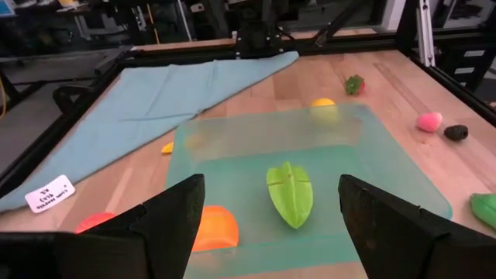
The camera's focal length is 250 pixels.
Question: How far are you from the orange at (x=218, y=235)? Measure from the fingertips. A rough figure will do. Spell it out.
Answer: One hundred forty millimetres.

